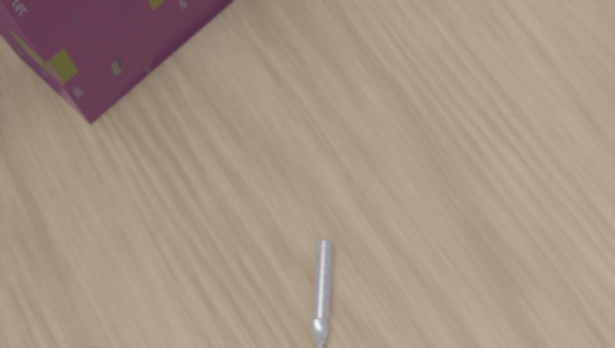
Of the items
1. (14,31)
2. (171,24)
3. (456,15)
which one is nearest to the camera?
(14,31)

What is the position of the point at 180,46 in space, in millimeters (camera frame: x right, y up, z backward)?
(-66, 66, -331)

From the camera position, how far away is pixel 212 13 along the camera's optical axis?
0.334 meters

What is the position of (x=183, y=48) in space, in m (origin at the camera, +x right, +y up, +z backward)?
(-0.065, 0.065, -0.333)

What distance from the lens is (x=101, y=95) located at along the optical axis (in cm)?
30.6

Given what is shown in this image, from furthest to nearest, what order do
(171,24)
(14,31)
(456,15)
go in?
(456,15) → (171,24) → (14,31)

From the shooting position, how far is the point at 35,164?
30.9 centimetres

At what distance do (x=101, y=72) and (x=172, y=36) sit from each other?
1.71 inches

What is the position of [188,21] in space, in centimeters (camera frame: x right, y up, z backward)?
(-6.0, 7.7, -32.1)

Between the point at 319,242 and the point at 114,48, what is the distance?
5.03 inches

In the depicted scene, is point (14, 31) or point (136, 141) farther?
point (136, 141)

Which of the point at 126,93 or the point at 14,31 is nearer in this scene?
the point at 14,31

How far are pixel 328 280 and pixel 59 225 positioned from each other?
0.128 m

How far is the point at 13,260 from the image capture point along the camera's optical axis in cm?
29.3

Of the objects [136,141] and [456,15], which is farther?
[456,15]

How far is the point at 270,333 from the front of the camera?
11.14 inches

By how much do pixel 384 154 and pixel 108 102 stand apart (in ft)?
0.454

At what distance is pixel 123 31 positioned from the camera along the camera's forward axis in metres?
0.286

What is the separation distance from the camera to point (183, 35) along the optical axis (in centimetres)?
32.6

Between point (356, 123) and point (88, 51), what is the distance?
0.426 ft

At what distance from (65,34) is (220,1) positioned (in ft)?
0.319

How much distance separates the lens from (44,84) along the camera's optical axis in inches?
12.77

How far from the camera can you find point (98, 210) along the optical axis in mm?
302
